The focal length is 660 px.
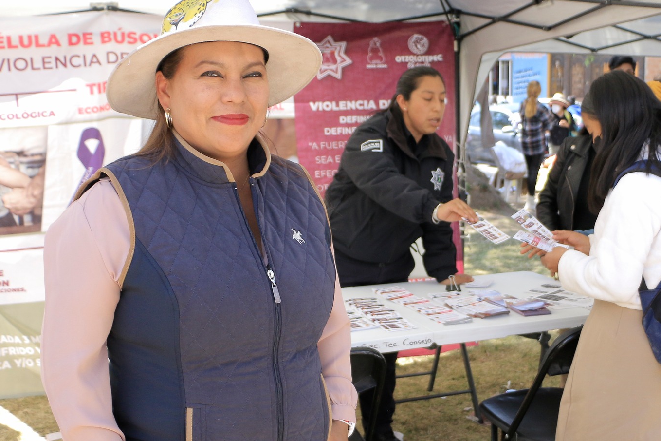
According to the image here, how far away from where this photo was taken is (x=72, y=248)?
47.2 inches

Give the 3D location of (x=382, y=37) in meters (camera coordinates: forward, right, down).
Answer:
(4.94, 0.39, -1.35)

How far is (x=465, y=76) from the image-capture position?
16.4ft

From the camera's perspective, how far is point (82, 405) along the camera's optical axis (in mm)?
1212

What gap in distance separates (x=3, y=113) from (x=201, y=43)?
3719 millimetres

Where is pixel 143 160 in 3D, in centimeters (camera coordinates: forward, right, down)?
(136, -37, -12)

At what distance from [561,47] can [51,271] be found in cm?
639

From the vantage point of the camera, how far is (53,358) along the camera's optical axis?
1.22 metres

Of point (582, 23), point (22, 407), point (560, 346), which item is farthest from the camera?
point (22, 407)

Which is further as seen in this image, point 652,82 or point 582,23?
point 582,23

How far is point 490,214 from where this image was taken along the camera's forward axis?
1110 centimetres

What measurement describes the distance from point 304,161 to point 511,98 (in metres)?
18.2

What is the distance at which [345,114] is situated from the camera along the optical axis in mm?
5000

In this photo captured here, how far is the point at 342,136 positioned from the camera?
197 inches

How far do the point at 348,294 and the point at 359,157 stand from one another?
2.26ft

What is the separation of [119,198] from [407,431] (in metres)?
3.05

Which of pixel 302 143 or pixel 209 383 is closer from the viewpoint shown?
pixel 209 383

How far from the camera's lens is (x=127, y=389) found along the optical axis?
129 cm

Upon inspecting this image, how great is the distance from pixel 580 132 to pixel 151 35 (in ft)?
9.66

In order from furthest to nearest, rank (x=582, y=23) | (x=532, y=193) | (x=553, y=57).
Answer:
(x=553, y=57) → (x=532, y=193) → (x=582, y=23)

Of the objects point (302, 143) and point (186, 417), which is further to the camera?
point (302, 143)

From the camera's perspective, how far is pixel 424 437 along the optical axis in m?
3.79

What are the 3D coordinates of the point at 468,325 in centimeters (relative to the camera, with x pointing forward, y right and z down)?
(265, 56, 43)
